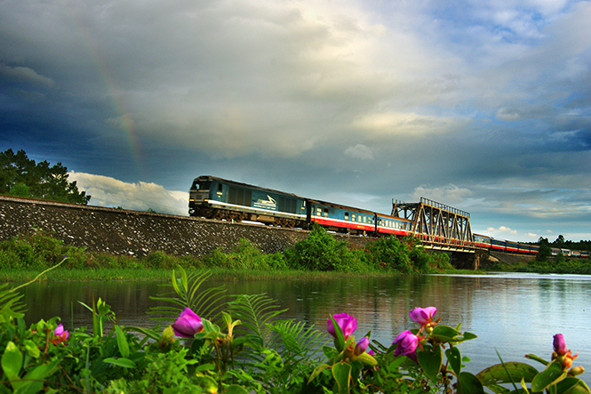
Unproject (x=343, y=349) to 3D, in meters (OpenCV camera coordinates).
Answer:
(0.14, 0.43, 1.11)

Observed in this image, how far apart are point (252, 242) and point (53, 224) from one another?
10784 millimetres

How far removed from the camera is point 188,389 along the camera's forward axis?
912 mm

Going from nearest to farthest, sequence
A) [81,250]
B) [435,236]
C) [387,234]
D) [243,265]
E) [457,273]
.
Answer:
[81,250] → [243,265] → [457,273] → [387,234] → [435,236]

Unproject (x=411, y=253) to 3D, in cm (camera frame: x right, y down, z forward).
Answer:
(920, 450, 3072)

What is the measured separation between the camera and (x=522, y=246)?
7606 centimetres

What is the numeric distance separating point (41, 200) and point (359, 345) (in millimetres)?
18996

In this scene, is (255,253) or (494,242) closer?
(255,253)

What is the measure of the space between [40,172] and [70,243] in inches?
1518

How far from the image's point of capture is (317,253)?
2158 centimetres

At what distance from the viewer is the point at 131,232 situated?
1844 centimetres

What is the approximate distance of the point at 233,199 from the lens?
25438 millimetres

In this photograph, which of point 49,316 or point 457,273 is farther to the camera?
point 457,273

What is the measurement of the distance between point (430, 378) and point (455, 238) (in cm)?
6345

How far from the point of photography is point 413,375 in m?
1.19

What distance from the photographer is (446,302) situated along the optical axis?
28.7ft

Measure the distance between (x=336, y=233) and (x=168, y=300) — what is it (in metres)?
31.2

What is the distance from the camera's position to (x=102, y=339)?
1165 mm

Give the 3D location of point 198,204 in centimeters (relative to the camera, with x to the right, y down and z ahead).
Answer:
(-608, 45, 2439)

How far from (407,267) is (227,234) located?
44.9 ft

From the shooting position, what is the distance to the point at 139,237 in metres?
18.6

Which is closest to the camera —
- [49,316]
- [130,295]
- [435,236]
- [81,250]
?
[49,316]

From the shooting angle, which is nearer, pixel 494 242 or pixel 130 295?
pixel 130 295
